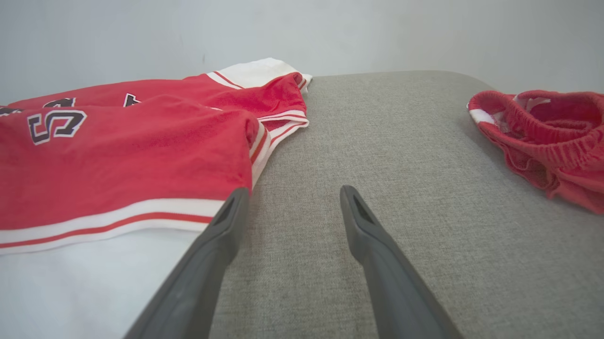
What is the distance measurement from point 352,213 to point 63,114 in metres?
0.23

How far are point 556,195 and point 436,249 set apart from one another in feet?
0.34

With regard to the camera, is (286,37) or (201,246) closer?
(201,246)

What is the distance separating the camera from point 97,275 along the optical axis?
118 millimetres

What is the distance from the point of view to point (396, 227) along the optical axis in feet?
0.46

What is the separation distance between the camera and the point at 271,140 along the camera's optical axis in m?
0.18

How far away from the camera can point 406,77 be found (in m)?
0.34

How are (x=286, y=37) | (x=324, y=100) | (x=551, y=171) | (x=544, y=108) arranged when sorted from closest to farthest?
(x=551, y=171) < (x=544, y=108) < (x=324, y=100) < (x=286, y=37)

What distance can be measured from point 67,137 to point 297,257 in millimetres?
184

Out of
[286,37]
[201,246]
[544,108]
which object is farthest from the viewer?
[286,37]

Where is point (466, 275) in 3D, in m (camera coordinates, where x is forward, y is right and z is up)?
(0.119, 0.086, -0.047)

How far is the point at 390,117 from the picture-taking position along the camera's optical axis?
0.760 ft

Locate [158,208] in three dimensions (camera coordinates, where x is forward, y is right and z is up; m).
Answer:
(0.128, -0.081, -0.012)

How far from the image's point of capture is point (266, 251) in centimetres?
12.9

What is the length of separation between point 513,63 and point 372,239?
71.6 cm

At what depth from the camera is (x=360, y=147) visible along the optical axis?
19.3 cm

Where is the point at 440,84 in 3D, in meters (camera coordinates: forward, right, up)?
(0.313, 0.189, 0.142)

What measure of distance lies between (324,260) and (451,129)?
0.18m

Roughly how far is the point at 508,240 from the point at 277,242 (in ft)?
0.45

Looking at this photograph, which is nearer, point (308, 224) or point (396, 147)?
point (308, 224)

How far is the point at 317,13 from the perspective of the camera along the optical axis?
1.443ft

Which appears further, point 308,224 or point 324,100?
point 324,100

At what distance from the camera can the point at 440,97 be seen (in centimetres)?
27.5
